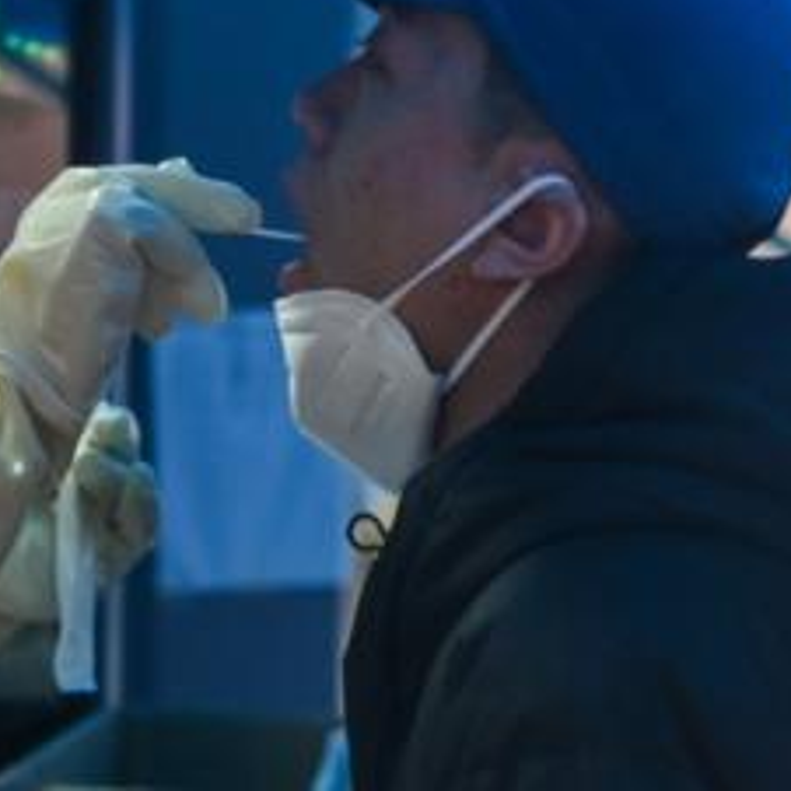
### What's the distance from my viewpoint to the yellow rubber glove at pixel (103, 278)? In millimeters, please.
I'd estimate 1728 millimeters.

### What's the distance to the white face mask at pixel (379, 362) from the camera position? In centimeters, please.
It's 159 centimeters away.

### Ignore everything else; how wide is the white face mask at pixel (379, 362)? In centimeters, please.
roughly 9 centimeters

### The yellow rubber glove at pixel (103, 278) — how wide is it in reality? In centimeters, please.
Probably around 9 centimeters.

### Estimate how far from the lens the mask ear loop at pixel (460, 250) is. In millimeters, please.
I'd say 1540 millimeters.

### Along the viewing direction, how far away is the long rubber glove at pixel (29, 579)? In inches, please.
It's about 76 inches away.

